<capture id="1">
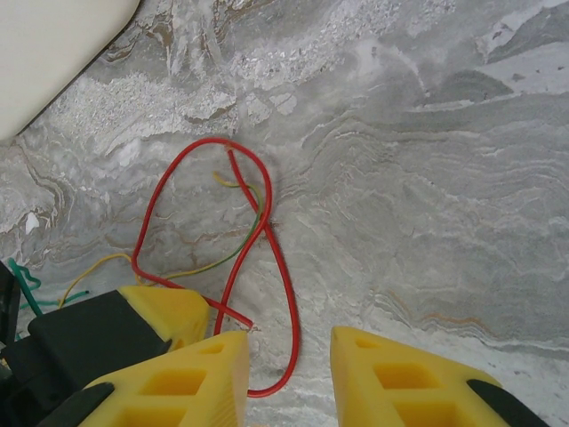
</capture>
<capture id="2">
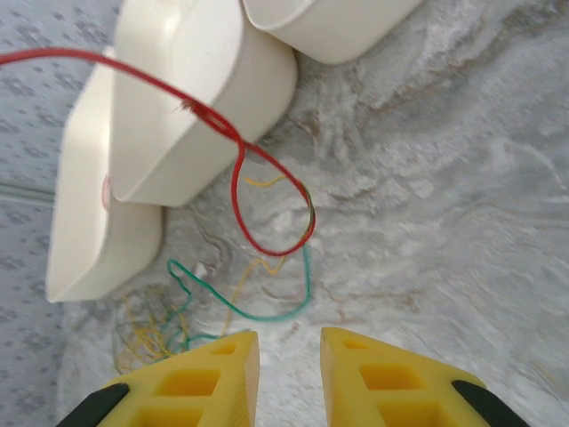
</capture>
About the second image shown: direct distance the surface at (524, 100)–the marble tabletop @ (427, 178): 6.4 cm
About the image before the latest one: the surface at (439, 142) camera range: 14.4 cm
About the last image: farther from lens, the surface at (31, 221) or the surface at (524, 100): the surface at (31, 221)
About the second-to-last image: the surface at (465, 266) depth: 13.4 cm
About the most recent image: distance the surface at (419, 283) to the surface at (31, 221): 93.3 cm
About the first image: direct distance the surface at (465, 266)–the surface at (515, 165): 4.3 cm
